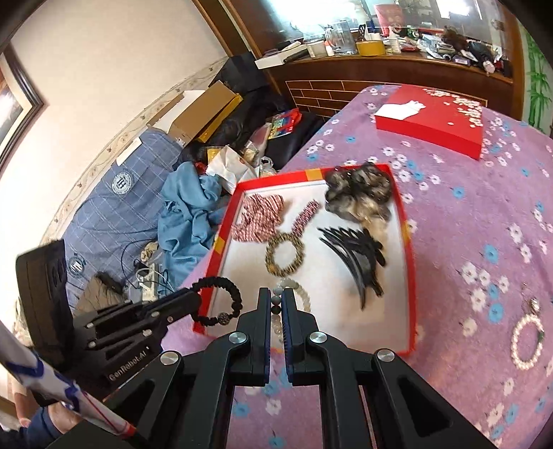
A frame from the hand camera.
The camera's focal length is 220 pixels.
extra camera distance the surface at (166, 84) compared to the surface at (201, 232) - 24 cm
depth at the surface at (241, 98) - 97 cm
distance from camera to the red-rimmed white tray at pixel (407, 255) - 22 cm
